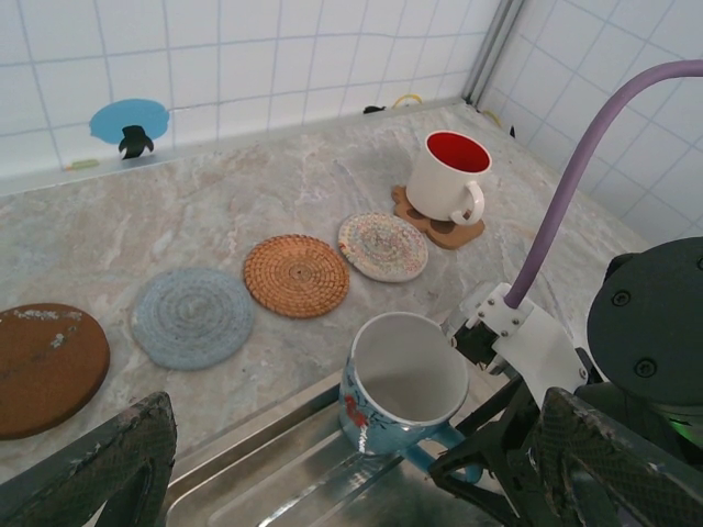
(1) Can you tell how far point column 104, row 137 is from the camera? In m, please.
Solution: Approx. 0.506 meters.
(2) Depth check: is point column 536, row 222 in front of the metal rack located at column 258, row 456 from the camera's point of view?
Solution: No.
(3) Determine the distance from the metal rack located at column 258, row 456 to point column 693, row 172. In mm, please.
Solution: Approx. 701 millimeters.
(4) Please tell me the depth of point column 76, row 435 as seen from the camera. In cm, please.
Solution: Approx. 30.8 centimeters.
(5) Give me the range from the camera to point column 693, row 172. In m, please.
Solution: Approx. 0.621 meters.
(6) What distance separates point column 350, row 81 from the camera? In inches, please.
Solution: Approx. 26.4 inches.
